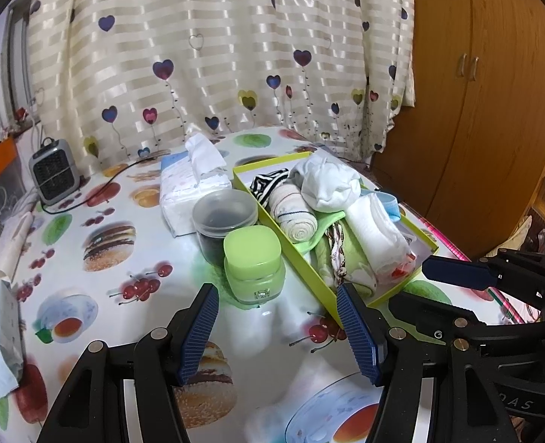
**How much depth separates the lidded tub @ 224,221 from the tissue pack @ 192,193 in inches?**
1.4

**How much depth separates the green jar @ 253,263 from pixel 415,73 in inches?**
20.3

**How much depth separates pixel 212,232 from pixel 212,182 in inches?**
2.0

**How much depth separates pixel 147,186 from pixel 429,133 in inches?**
14.6

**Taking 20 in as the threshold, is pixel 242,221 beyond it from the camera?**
No.

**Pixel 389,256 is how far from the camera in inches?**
7.8

